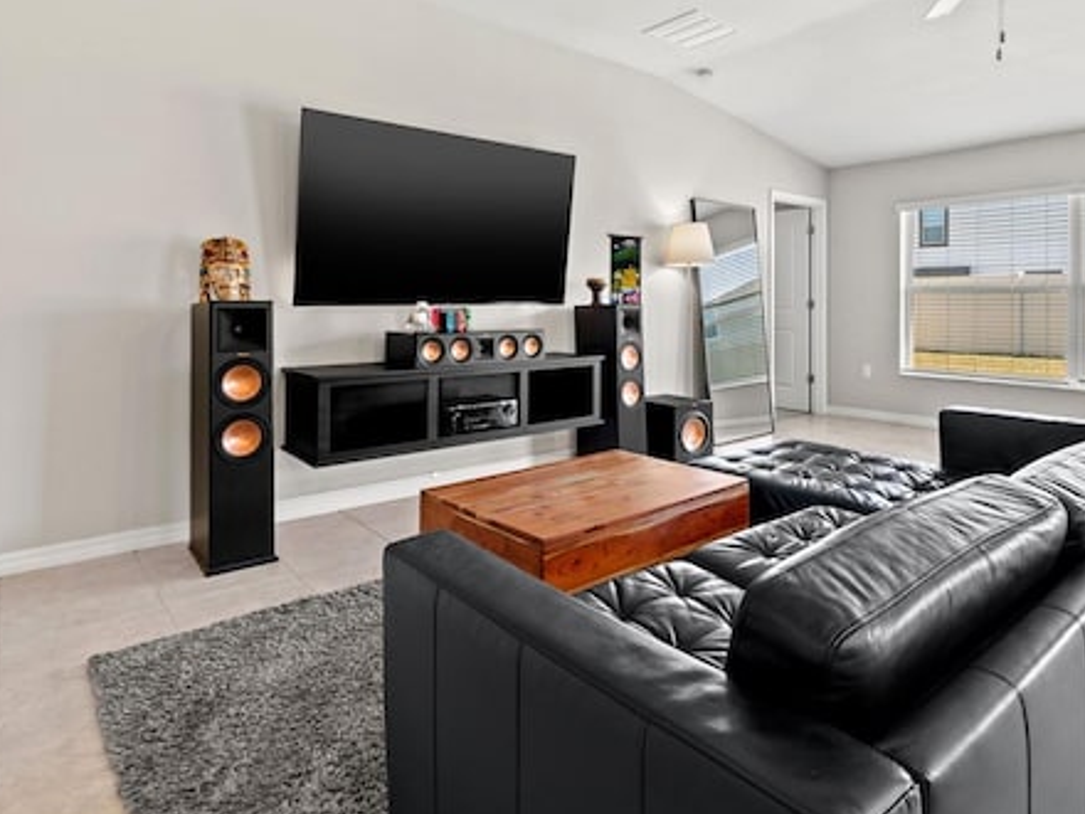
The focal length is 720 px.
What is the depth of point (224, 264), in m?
3.117
